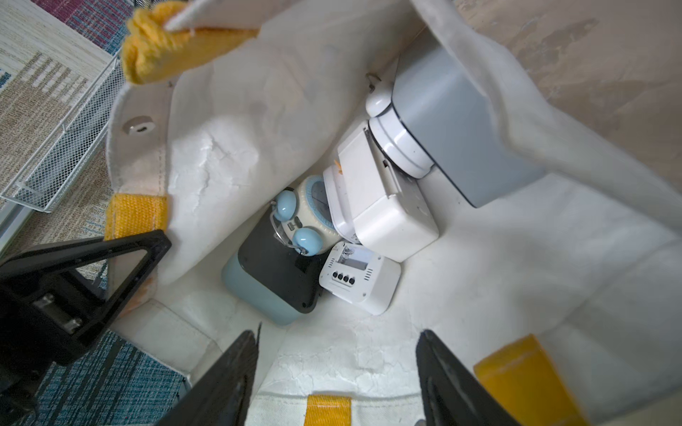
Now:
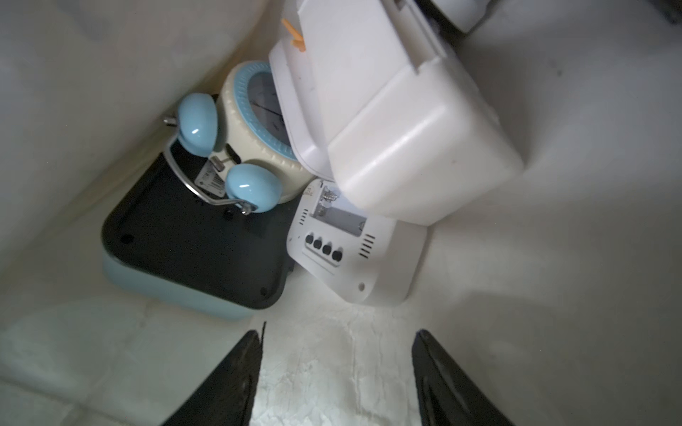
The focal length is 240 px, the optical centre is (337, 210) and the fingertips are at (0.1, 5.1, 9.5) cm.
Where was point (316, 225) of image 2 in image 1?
[339, 266]
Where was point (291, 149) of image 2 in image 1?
[331, 223]
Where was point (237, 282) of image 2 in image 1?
[291, 296]
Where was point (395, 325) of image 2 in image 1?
[380, 324]
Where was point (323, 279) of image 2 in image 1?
[342, 294]
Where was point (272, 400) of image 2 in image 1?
[306, 367]
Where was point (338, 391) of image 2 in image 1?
[346, 360]
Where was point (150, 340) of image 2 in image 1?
[238, 322]
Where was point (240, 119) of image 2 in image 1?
[307, 205]
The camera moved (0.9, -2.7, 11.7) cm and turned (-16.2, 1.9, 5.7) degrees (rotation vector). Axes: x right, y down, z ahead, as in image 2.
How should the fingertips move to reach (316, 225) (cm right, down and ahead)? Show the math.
Match in image 1: (339, 266)
Lens distortion: small, but non-square pixels can throw off triangulation
Depth ≈ 14.9 cm
Right of the camera = (x - centre x) * depth / focal length = (316 - 337) * 14.9 / 240 = -1.3 cm
Down from the camera = (y - centre y) * depth / focal length = (225 - 210) * 14.9 / 240 = 0.9 cm
Offset = (right, down, depth) - fingertips = (-1.3, 0.9, 14.9) - (0.1, 5.1, 9.5) = (-1.4, -4.2, 5.4) cm
Would the fingertips close on that exact spot? no
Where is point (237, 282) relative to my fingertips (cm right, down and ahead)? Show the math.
Match in image 1: (291, 296)
Lens distortion: small
Without the rotation = (291, 296) rotated by (16.2, -1.9, -5.7) degrees = (291, 229)
Disparity in x = 291 - 237 = 54 px
Pixels from centre = 291 - 337 = -46 px
Depth = (focal length * move right - pixels from centre * move ahead) / disparity = (240 * 0.9 - (-46) * 11.7) / 54 = (216 - (-538.2)) / 54 = 754.2 / 54 = 14.0 cm
Right of the camera ≈ -5.8 cm
Down from the camera ≈ 3.9 cm
Offset = (right, down, depth) - fingertips = (-5.8, 3.9, 14.0) - (0.1, 5.1, 9.5) = (-5.9, -1.2, 4.5) cm
Would the fingertips close on that exact spot? no
